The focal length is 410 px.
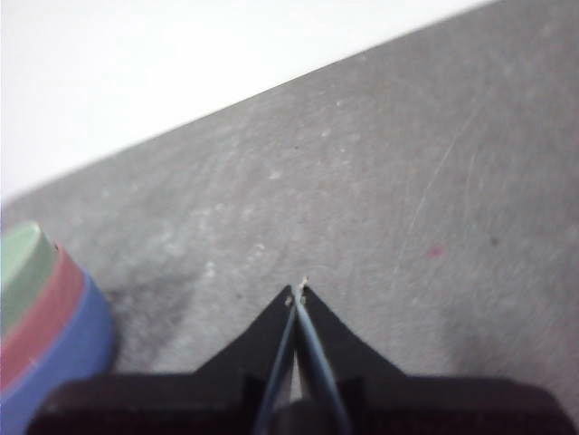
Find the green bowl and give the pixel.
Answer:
[20, 263]

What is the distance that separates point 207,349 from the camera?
0.30 m

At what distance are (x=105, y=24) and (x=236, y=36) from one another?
23.6cm

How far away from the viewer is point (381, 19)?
683 mm

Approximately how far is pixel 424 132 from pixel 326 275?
0.19m

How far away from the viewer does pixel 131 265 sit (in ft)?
1.49

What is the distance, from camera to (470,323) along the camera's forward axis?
230 mm

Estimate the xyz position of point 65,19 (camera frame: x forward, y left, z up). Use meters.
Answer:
(0.730, 0.413, 0.352)

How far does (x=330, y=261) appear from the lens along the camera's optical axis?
0.32m

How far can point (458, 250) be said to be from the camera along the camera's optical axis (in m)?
0.27

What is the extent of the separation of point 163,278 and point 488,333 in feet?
0.98

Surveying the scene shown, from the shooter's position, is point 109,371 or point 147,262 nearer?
point 109,371

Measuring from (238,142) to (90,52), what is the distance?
0.38m

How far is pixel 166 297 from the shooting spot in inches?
14.82

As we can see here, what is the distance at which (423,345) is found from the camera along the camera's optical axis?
231 millimetres

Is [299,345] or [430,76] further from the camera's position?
[430,76]

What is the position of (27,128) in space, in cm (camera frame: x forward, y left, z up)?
(86.2, 56.6, 18.5)

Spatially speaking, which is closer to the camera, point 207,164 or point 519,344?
point 519,344
